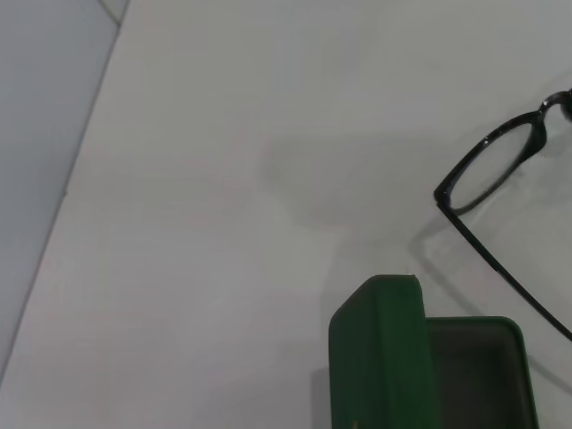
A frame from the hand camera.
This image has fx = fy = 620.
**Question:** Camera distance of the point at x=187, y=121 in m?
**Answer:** The camera is 0.415 metres from the point at x=187, y=121.

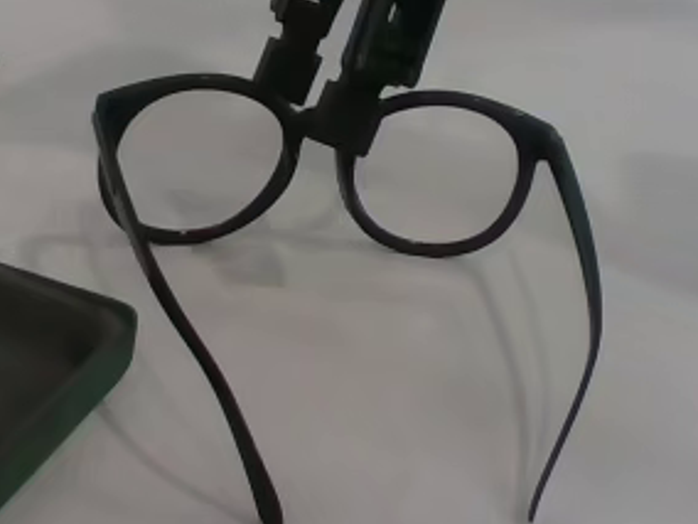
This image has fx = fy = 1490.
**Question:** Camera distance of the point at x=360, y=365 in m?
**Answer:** The camera is 0.417 metres from the point at x=360, y=365.

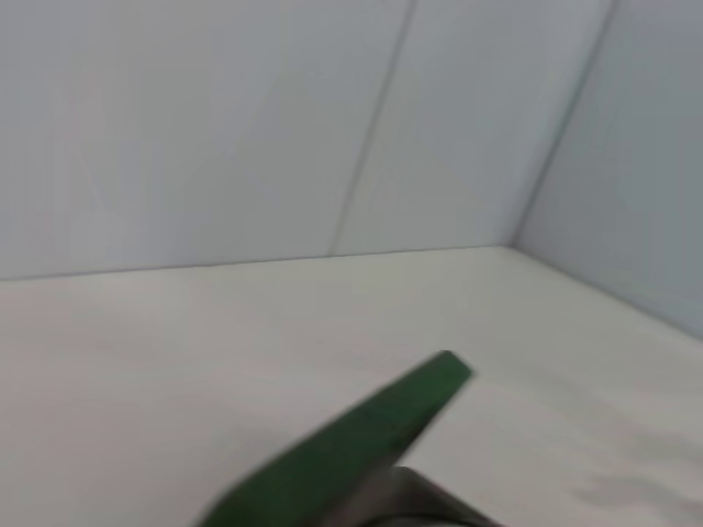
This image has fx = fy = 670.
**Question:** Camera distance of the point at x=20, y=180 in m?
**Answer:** The camera is 0.359 metres from the point at x=20, y=180.

